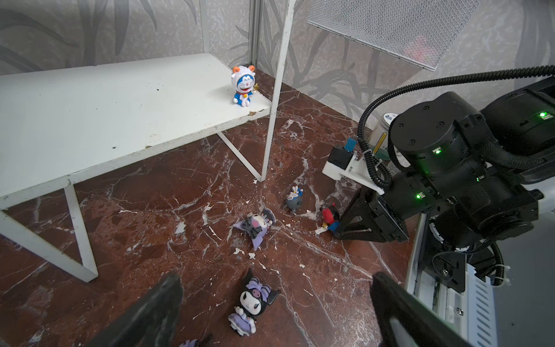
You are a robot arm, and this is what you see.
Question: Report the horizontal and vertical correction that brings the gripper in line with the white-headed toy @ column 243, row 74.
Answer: Left 1.5 inches, up 3.2 inches.

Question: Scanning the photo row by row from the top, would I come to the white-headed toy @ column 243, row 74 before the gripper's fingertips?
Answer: Yes.

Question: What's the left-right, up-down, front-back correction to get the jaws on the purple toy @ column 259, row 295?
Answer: Left 0.8 inches, down 6.1 inches, forward 3.8 inches.

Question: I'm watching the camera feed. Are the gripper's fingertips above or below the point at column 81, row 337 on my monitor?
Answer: Above.

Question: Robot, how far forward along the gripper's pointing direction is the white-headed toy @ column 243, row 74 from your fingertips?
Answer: About 8.4 inches.

